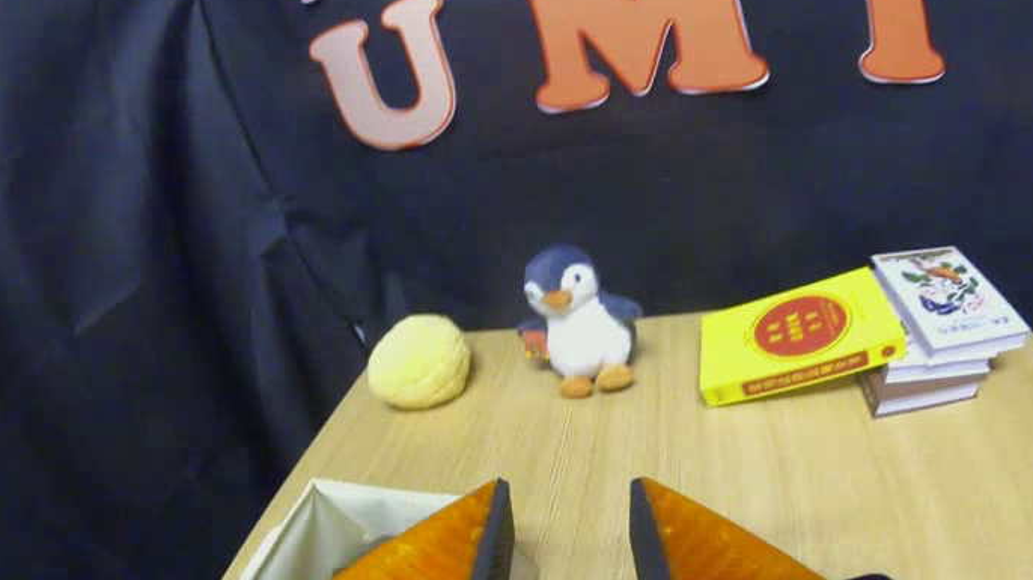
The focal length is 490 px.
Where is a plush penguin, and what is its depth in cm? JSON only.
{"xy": [577, 320], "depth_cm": 66.7}
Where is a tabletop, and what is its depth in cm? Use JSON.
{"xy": [791, 493], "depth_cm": 44.3}
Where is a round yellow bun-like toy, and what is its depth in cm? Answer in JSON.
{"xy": [419, 359], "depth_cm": 69.2}
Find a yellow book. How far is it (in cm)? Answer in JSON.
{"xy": [800, 336], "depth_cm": 57.1}
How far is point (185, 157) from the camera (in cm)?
81.1
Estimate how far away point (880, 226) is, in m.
0.680
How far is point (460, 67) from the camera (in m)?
0.732
